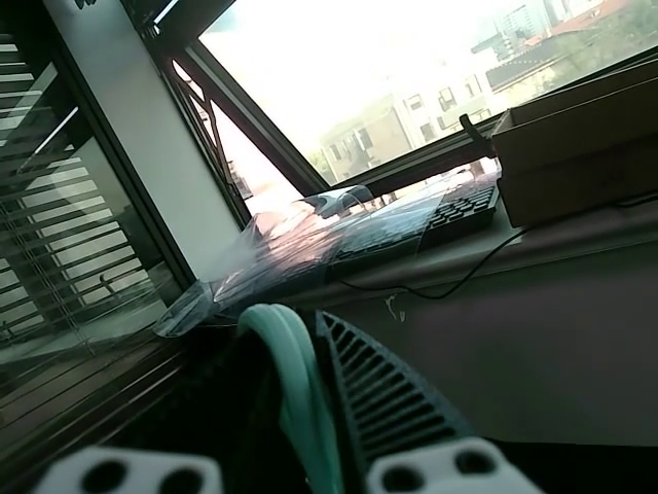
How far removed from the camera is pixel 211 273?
0.731 meters

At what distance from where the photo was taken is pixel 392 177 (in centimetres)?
84.5

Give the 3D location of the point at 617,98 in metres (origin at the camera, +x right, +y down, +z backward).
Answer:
(0.222, -0.109, -0.356)

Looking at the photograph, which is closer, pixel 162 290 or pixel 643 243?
pixel 643 243

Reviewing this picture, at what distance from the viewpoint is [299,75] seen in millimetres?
850

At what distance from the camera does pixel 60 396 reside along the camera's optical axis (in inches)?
23.72

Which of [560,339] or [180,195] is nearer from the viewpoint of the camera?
[560,339]

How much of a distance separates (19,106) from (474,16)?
0.662 m

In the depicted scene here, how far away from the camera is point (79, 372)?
2.052 feet

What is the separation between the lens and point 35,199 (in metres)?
0.635

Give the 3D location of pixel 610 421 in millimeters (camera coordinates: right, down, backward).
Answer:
(284, 181, -467)

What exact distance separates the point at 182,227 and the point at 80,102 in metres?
0.234

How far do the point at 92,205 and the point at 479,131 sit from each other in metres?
0.593

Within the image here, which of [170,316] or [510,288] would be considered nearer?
[510,288]

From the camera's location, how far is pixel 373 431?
0.086 m

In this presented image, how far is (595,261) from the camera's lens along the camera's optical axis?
400 millimetres

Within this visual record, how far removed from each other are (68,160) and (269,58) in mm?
388

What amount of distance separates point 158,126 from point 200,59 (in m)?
0.146

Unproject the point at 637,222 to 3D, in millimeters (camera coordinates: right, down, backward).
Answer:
(244, -14, -366)

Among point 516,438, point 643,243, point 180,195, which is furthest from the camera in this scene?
point 180,195

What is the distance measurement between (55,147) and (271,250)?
0.340m

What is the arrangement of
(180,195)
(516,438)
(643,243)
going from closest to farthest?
(643,243) < (516,438) < (180,195)

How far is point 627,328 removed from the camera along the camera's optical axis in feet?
1.360
